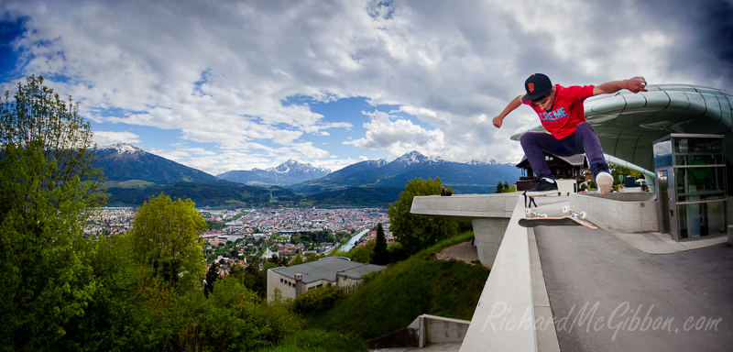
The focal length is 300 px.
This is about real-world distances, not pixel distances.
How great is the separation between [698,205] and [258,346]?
1455 centimetres

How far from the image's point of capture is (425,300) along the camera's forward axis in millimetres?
14023

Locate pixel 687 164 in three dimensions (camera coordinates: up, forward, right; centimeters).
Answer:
(24, 611, 661)

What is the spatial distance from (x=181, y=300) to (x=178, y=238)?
9975 mm

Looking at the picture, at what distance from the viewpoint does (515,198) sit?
13352mm

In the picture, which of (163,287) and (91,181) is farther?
(163,287)

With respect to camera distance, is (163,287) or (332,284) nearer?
(163,287)

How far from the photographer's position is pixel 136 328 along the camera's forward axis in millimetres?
11922

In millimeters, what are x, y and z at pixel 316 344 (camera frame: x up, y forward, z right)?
(-7002, 12359, -2080)

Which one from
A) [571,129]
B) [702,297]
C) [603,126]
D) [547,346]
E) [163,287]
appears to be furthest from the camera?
[163,287]

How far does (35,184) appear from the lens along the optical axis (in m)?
12.0

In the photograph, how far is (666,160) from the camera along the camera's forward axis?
638 centimetres

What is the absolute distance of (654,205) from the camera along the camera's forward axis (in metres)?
6.64

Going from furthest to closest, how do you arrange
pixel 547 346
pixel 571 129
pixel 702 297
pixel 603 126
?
pixel 603 126 → pixel 571 129 → pixel 702 297 → pixel 547 346

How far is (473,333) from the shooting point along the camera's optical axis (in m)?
2.33

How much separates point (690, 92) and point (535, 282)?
379 inches

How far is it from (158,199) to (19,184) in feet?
38.5

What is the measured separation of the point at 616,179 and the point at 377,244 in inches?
1046

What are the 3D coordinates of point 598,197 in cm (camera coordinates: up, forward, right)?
(-60, 834, 652)

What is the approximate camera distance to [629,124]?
33.2ft

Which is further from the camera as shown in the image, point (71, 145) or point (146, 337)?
point (71, 145)

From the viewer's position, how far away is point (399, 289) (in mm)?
15883

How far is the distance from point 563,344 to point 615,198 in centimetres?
1047
